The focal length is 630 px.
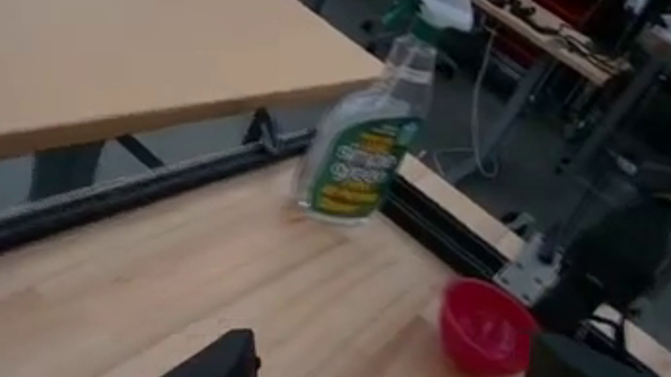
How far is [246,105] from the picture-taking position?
779mm

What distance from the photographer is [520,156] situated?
140.02 inches

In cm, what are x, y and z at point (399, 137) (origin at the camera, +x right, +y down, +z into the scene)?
(6.7, -5.2, 66.7)

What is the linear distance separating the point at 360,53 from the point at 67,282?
714mm

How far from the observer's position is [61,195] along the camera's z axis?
53.8 centimetres

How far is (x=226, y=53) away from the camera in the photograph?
2.779ft

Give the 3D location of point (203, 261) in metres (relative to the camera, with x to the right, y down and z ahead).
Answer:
(-0.119, 0.067, 0.568)

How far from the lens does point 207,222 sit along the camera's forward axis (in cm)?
61.5

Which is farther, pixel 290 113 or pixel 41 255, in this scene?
pixel 290 113

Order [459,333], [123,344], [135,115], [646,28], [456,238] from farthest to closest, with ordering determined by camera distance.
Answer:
[646,28], [456,238], [135,115], [459,333], [123,344]

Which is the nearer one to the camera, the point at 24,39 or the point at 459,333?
the point at 459,333

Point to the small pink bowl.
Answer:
(485,327)

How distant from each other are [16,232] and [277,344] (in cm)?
22.1

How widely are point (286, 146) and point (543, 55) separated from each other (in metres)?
2.603

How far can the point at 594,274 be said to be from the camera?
657mm

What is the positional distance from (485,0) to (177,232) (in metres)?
2.448

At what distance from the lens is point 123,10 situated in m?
0.810

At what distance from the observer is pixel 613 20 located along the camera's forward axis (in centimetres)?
310.3
